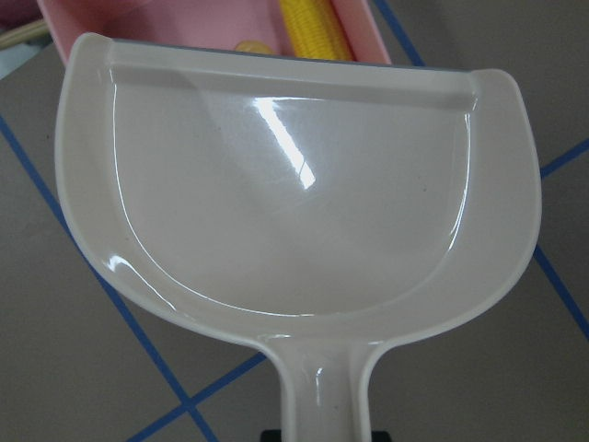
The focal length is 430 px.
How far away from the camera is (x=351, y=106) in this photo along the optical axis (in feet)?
0.764

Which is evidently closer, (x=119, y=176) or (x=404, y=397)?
(x=119, y=176)

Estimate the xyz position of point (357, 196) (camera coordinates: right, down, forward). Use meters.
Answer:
(0.033, -0.014, 0.225)

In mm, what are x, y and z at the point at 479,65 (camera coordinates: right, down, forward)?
(187, -160, 435)

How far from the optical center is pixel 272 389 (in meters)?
0.462

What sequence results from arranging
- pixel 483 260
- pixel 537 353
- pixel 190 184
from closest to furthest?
1. pixel 483 260
2. pixel 190 184
3. pixel 537 353

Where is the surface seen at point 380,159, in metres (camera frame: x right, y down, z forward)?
(0.046, -0.034, 0.231)

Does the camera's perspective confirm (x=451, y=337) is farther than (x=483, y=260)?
Yes

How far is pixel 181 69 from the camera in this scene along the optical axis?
0.225 meters

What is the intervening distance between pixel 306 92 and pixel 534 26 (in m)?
0.336

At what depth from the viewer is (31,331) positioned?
0.462 meters

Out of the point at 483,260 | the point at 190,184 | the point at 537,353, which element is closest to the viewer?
the point at 483,260

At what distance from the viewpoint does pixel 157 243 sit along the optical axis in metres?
0.203

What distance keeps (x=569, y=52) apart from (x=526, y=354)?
1.029 feet

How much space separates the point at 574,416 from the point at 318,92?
458 mm

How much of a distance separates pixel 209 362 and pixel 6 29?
1.350 ft

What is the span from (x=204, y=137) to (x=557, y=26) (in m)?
0.404

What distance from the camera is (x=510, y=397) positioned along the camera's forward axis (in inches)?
17.95

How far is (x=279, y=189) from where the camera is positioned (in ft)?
0.733

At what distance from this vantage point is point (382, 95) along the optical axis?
0.234 meters

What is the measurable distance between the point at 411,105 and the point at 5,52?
439 millimetres

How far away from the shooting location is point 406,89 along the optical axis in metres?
0.234

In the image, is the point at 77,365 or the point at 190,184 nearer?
the point at 190,184
